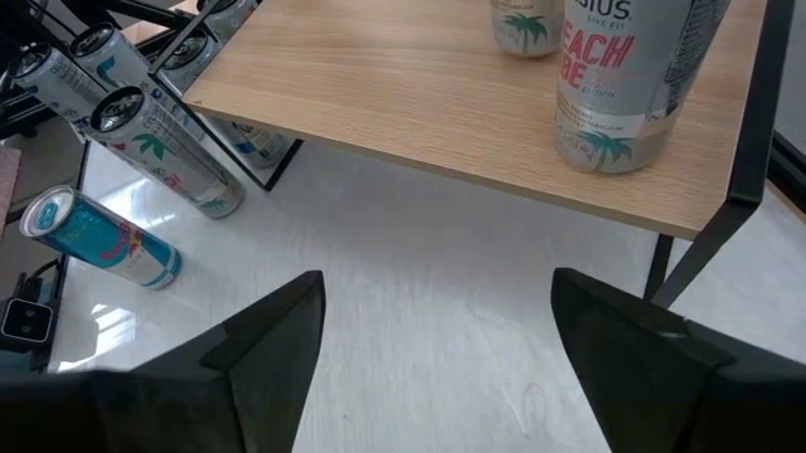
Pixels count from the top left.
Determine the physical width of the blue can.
0.052 m
